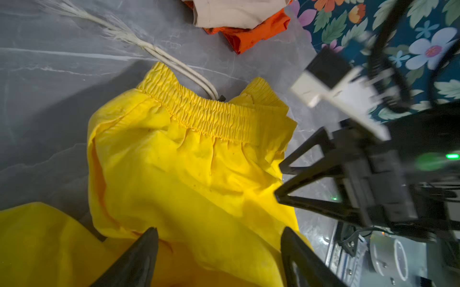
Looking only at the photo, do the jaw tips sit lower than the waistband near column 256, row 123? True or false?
True

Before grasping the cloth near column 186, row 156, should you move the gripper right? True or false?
False

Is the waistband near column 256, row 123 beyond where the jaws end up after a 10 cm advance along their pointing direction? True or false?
True

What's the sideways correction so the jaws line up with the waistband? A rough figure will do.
5 cm to the right

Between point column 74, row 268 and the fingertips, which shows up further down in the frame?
Point column 74, row 268

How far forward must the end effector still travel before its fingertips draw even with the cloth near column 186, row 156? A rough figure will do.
10 cm

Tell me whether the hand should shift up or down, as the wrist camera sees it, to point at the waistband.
Up

